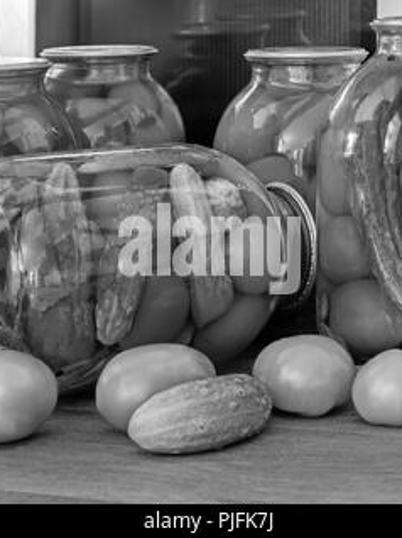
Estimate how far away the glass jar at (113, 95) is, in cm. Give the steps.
Edge pixels: (41, 51), (184, 141)
Actual size ≈ 12.1 cm
Size in pixels = √((184 − 41)² + (141 − 51)²) = 169 px
Focal length ≈ 2240 px
Depth = focal length × actual size / size in pixels = 2240 × 12.1 / 169 = 160.4 cm
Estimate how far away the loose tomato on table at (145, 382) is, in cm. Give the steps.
Edge pixels: (99, 413), (198, 351)
Actual size ≈ 7.2 cm
Size in pixels = √((198 − 99)² + (413 − 351)²) = 117 px
Depth = focal length × actual size / size in pixels = 2240 × 7.2 / 117 = 137.8 cm
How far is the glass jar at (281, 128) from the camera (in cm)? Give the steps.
Edge pixels: (320, 46), (264, 181)
Actual size ≈ 10.2 cm
Size in pixels = √((320 − 264)² + (181 − 46)²) = 146 px
Depth = focal length × actual size / size in pixels = 2240 × 10.2 / 146 = 156.5 cm
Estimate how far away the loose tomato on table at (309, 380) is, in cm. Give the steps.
Edge pixels: (252, 371), (355, 371)
Actual size ≈ 6.5 cm
Size in pixels = 355 − 252 = 103 px
Depth = focal length × actual size / size in pixels = 2240 × 6.5 / 103 = 141.4 cm
